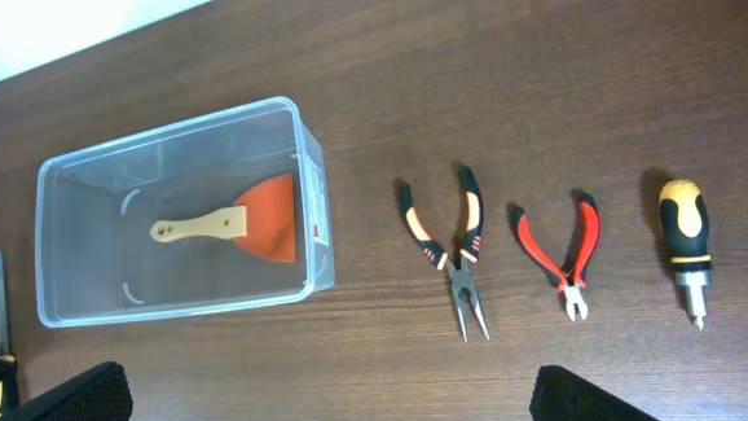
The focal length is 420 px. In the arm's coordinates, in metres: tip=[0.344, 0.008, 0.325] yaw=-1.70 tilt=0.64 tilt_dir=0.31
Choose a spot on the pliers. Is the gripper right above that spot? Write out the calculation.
Pliers: at (465, 290)
Where the gripper would land: (435, 315)
Gap right in the image ≈ 0.029 m
Gap up in the image ≈ 0.024 m
Image right, in the arm's axes = (cos(yaw), sin(yaw)) = (cos(-1.70), sin(-1.70)) = (-0.129, -0.992)
Image up, in the arm's axes = (-sin(yaw), cos(yaw)) = (0.992, -0.129)
Move = gap right × image right + gap up × image up = 0.029 × (-0.129, -0.992) + 0.024 × (0.992, -0.129) = (0.020, -0.032) m
Goal = tip + move = (0.344, 0.008) + (0.020, -0.032) = (0.364, -0.024) m
Length of the move = √(0.020² + (-0.032)²) = 0.038 m
Lined up (within 0.02 m)? 0.038 ≥ 0.02, so no
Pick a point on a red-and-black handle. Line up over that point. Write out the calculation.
Red-and-black handle: at (432, 250)
Where the gripper would land: (435, 315)
Gap right in the image ≈ 0.001 m
Gap up in the image ≈ 0.063 m
Image right, in the arm's axes = (cos(yaw), sin(yaw)) = (cos(-1.70), sin(-1.70)) = (-0.129, -0.992)
Image up, in the arm's axes = (-sin(yaw), cos(yaw)) = (0.992, -0.129)
Move = gap right × image right + gap up × image up = 0.001 × (-0.129, -0.992) + 0.063 × (0.992, -0.129) = (0.062, -0.009) m
Goal = tip + move = (0.344, 0.008) + (0.062, -0.009) = (0.406, -0.001) m
Length of the move = √(0.062² + (-0.009)²) = 0.063 m
Lined up to begin with (within 0.02 m)? 0.063 ≥ 0.02, so no
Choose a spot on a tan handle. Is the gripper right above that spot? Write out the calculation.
Tan handle: at (223, 224)
Where the gripper would land: (435, 315)
Gap right in the image ≈ -0.229 m
Gap up in the image ≈ 0.096 m
Image right, in the arm's axes = (cos(yaw), sin(yaw)) = (cos(-1.70), sin(-1.70)) = (-0.129, -0.992)
Image up, in the arm's axes = (-sin(yaw), cos(yaw)) = (0.992, -0.129)
Move = gap right × image right + gap up × image up = -0.229 × (-0.129, -0.992) + 0.096 × (0.992, -0.129) = (0.125, 0.215) m
Goal = tip + move = (0.344, 0.008) + (0.125, 0.215) = (0.469, 0.223) m
Length of the move = √(0.125² + 0.215²) = 0.249 m
Lined up (within 0.02 m)? 0.249 ≥ 0.02, so no
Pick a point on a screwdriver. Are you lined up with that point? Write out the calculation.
Screwdriver: at (683, 214)
Where the gripper would land: (435, 315)
Gap right in the image ≈ 0.200 m
Gap up in the image ≈ 0.085 m
Image right, in the arm's axes = (cos(yaw), sin(yaw)) = (cos(-1.70), sin(-1.70)) = (-0.129, -0.992)
Image up, in the arm's axes = (-sin(yaw), cos(yaw)) = (0.992, -0.129)
Move = gap right × image right + gap up × image up = 0.200 × (-0.129, -0.992) + 0.085 × (0.992, -0.129) = (0.059, -0.209) m
Goal = tip + move = (0.344, 0.008) + (0.059, -0.209) = (0.403, -0.201) m
Length of the move = √(0.059² + (-0.209)²) = 0.217 m
Lined up (within 0.02 m)? 0.217 ≥ 0.02, so no
